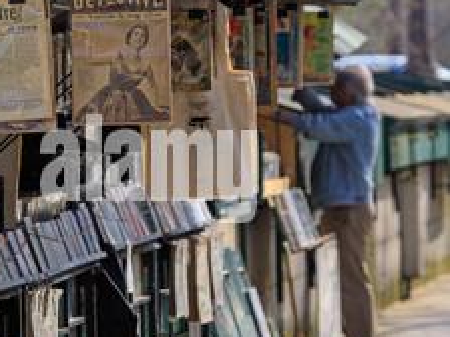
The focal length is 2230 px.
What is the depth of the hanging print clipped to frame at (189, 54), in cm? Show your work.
Opposite edges: (191, 8), (191, 91)
True size ≈ 36.5 cm
Apparent size = 91 - 8 = 83 px
Depth = focal length · true size / apparent size = 2230 · 36.5 / 83 = 980.7 cm
